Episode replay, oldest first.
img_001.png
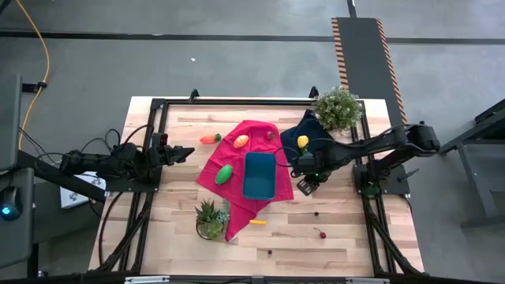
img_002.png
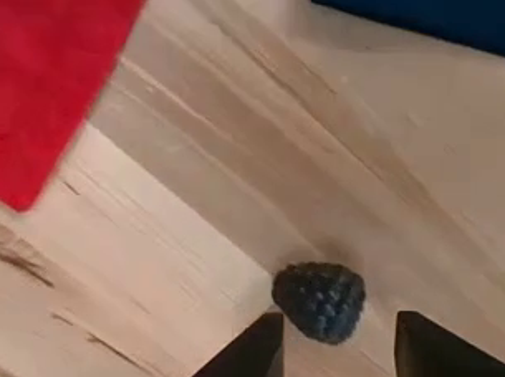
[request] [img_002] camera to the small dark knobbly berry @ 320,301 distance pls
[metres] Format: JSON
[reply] {"value_m": 0.150}
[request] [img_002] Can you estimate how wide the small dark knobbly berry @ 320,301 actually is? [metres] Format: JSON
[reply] {"value_m": 0.026}
